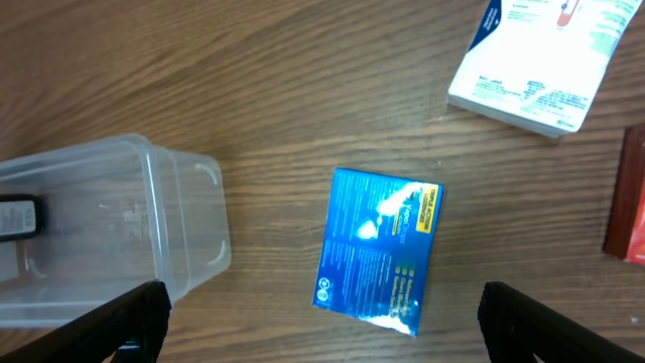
Query: Estimate the real-world distance between the surface at (586, 162) and the surface at (347, 294). Measure in cm. A rough figure will do. Just the number.
Result: 19
Query: If you measured from the camera, would the surface at (347, 294) or the surface at (195, 84) be closer?
Result: surface at (347, 294)
Query: What's the camera depth reading for the surface at (22, 200), in cm? A rough figure will do. Just the number.
Result: 36
Query: Would you say the surface at (247, 93) or the surface at (454, 334) is farther from the camera?
Result: surface at (247, 93)
Query: Looking at this photo, what's the depth of the surface at (551, 17), in cm? A rough figure will do. Just the number.
Result: 20
Query: Find the depth of the surface at (586, 162). Measure in cm. A rough figure will do. Just the number.
Result: 23
Query: How far is the surface at (247, 93) to the surface at (454, 334), in cm? A rough figure will do. Just the number.
Result: 27
